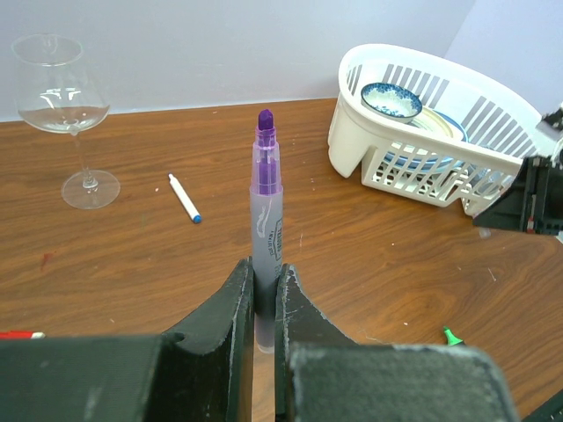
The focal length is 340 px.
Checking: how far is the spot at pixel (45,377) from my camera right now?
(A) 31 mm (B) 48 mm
A
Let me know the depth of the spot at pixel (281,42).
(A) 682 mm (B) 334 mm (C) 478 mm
A
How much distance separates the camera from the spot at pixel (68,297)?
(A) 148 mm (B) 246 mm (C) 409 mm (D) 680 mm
C
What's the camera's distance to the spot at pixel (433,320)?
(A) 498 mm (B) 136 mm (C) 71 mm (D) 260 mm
A
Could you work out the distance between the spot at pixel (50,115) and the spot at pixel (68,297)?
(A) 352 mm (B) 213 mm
B
